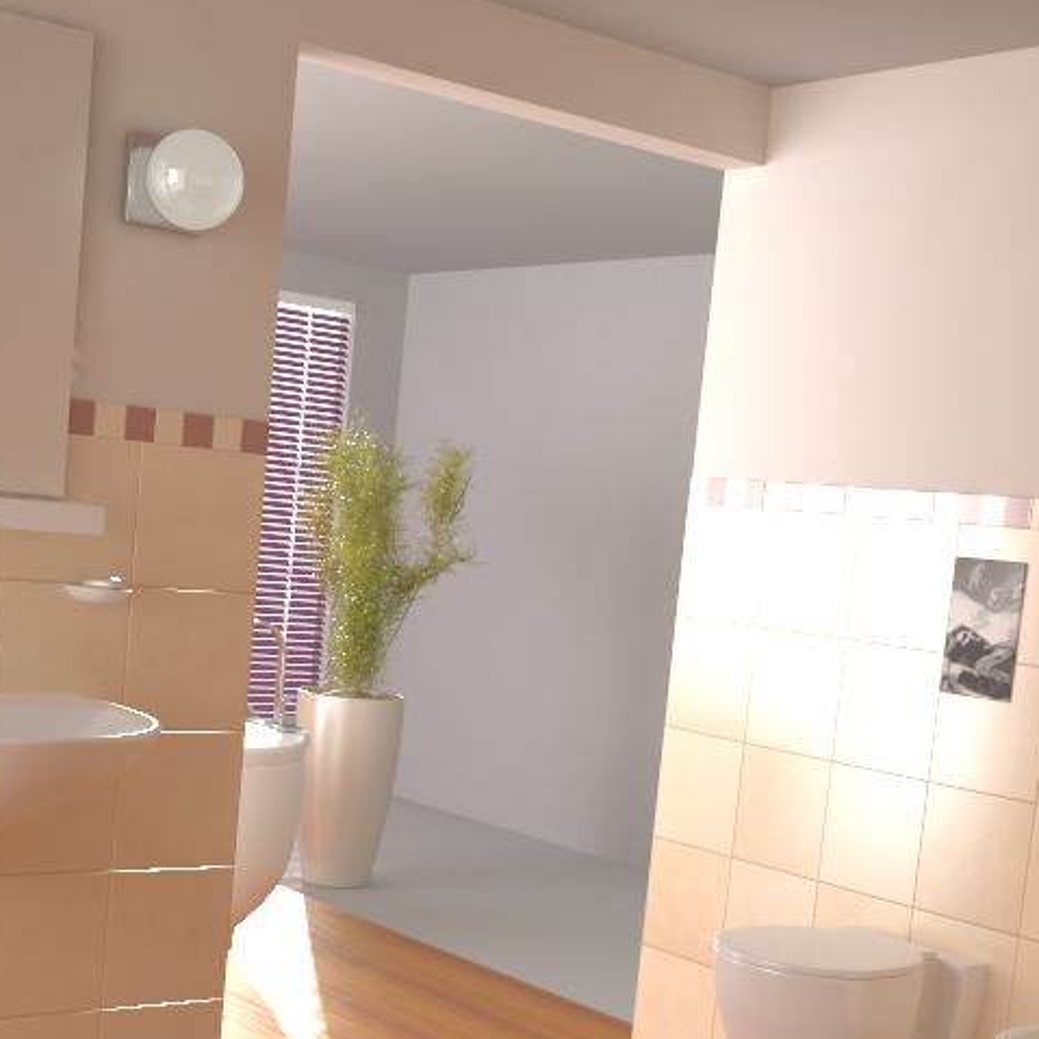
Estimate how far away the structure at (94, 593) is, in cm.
346.3
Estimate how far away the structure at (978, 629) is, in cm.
387.5
